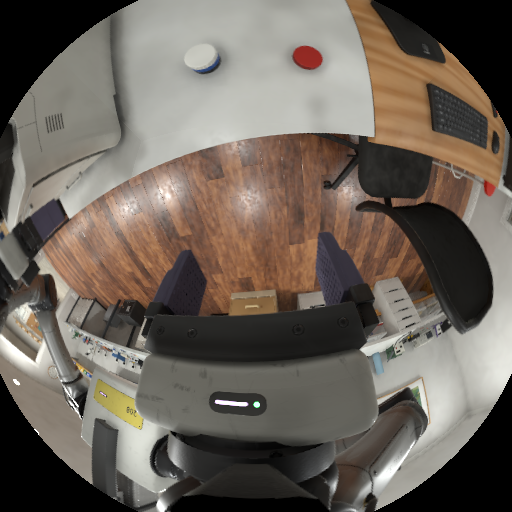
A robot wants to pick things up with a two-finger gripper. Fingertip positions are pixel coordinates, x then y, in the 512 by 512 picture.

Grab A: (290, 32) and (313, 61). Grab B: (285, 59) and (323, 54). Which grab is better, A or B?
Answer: B

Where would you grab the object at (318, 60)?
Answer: [[288, 49], [324, 69]]

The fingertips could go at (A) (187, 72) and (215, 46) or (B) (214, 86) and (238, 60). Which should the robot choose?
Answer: A

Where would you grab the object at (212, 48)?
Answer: [[187, 72], [223, 50]]

